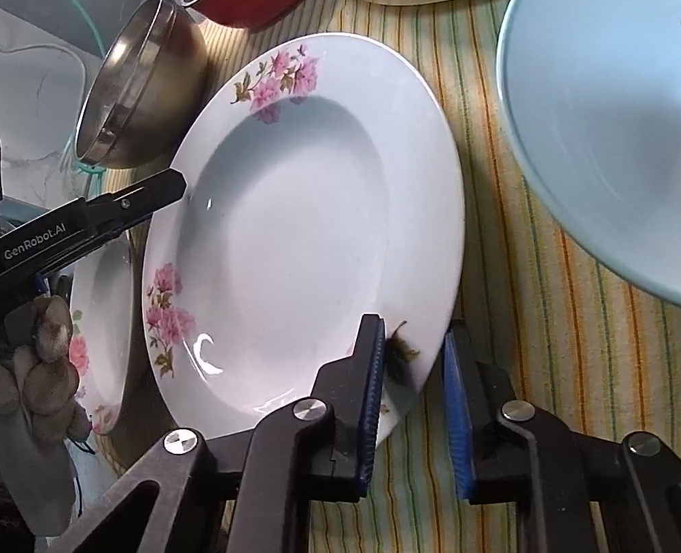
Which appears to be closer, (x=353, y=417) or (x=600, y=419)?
(x=353, y=417)

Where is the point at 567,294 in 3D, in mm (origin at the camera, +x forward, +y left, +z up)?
(125, -75, -8)

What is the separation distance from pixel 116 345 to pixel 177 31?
0.837 feet

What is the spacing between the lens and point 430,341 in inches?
4.57

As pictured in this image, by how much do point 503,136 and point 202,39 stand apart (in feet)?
0.795

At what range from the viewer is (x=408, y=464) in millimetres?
152

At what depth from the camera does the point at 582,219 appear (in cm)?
7.8

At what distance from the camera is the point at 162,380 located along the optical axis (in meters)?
0.209

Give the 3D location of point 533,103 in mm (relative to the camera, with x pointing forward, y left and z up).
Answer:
(94, -49, 45)

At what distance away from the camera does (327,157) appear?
178mm

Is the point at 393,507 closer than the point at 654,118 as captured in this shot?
No

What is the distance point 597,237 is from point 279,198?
0.508ft

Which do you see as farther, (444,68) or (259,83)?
(259,83)

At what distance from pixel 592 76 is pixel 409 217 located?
0.239ft

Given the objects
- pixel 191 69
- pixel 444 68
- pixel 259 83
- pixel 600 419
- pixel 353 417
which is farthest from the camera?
pixel 191 69

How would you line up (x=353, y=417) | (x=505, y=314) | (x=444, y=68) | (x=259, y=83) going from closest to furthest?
(x=353, y=417) → (x=505, y=314) → (x=444, y=68) → (x=259, y=83)

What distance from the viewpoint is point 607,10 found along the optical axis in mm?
87

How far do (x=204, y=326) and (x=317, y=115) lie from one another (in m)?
0.123

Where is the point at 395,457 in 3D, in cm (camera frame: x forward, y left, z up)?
(15.6, -1.9, -7.3)

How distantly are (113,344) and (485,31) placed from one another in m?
0.361

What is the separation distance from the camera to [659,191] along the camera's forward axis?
0.093 metres

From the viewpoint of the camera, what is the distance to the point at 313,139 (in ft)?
0.602

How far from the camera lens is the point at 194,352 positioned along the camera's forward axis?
21.4 cm
